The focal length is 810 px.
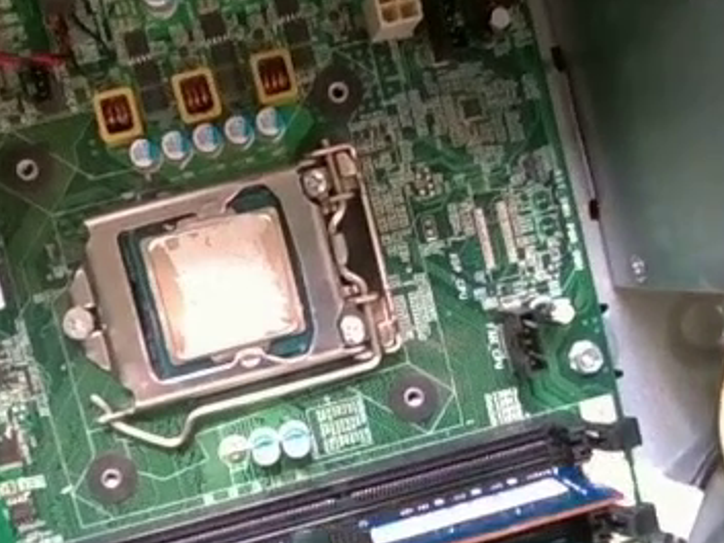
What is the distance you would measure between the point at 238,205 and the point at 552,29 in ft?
0.30

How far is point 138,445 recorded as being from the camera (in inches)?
7.31

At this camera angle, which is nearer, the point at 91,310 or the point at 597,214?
the point at 91,310

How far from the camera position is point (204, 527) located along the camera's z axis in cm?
18.2

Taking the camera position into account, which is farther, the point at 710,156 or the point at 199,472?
the point at 199,472

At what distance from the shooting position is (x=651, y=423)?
21.8 cm

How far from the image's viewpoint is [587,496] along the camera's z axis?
0.590 feet

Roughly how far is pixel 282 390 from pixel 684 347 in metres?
0.11

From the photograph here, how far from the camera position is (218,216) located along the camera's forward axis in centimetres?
18.4

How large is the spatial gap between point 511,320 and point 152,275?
3.33 inches

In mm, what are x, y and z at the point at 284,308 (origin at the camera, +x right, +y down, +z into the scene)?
(-18, 9, 187)

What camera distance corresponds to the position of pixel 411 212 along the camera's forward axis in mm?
198

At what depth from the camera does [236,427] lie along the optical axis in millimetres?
190

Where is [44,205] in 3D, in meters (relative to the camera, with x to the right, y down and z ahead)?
(-0.074, -0.015, 0.182)

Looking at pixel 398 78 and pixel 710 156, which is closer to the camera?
pixel 710 156

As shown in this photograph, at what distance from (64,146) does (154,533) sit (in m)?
0.09

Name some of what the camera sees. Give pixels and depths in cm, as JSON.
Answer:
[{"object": "cpu", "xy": [224, 289], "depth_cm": 18.5}]

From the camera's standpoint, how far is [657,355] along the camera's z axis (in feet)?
0.72
